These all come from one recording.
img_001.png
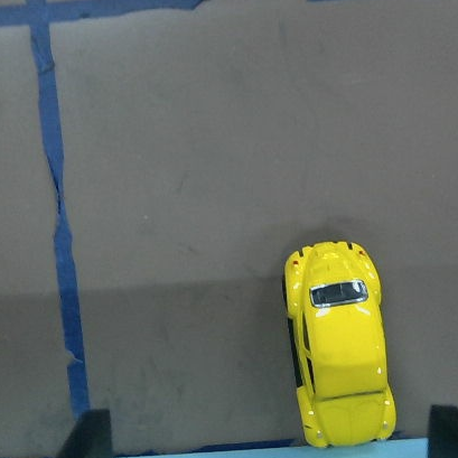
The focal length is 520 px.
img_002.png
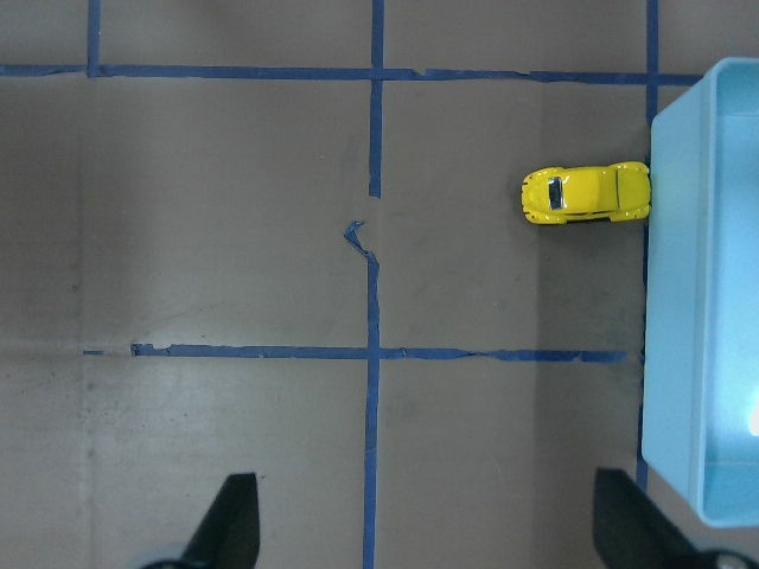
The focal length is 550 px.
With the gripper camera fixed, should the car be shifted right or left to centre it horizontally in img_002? Left.
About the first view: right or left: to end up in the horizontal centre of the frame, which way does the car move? Left.
